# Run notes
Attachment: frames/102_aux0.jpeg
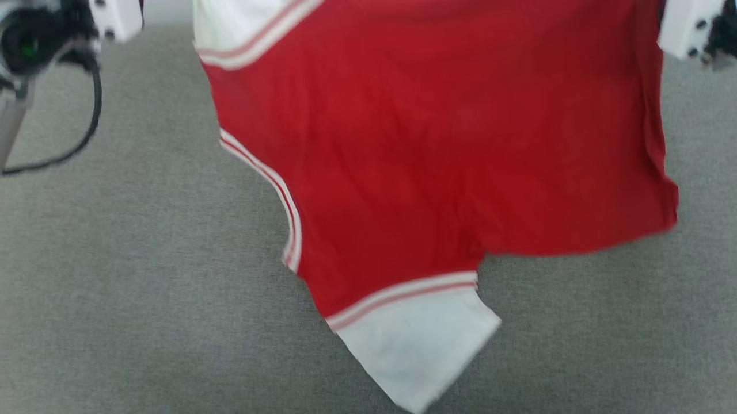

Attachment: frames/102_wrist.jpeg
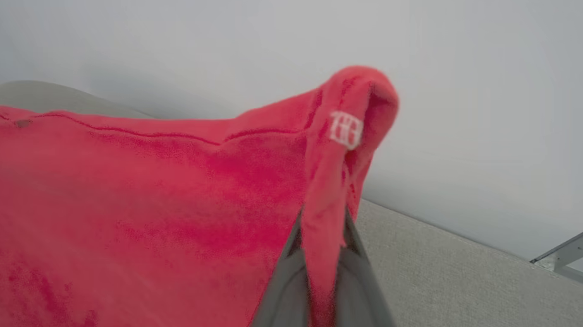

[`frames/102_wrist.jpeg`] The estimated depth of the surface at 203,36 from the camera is 18.6 inches.
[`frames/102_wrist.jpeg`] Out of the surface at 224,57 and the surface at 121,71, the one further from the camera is the surface at 121,71.
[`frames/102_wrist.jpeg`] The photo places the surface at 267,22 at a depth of 15.8 inches.
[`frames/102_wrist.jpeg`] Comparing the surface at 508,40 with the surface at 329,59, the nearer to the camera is the surface at 508,40.
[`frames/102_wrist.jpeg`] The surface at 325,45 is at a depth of 15.4 inches.
